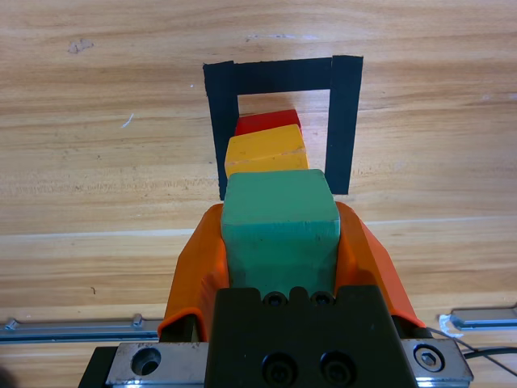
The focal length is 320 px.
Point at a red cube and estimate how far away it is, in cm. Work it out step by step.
Pixel: (267, 121)
Edges: (236, 125), (298, 119)
Size in pixels = sqrt((298 - 236)^2 + (125 - 119)^2) = 62 px
Real size ≈ 4.1 cm
Distance = focal length * real size / size in pixels = 320 * 4.1 / 62 = 21.2 cm
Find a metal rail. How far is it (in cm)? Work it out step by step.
Pixel: (72, 326)
Edges: (80, 320), (81, 342)
Size in pixels = sqrt((81 - 80)^2 + (342 - 320)^2) = 22 px
Real size ≈ 2.2 cm
Distance = focal length * real size / size in pixels = 320 * 2.2 / 22 = 32.0 cm
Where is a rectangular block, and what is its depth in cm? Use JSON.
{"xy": [280, 230], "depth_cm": 11.1}
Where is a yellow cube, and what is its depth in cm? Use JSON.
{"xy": [266, 151], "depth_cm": 15.6}
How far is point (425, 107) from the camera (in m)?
0.217
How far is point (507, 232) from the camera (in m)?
0.272
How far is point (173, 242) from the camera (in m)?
0.280
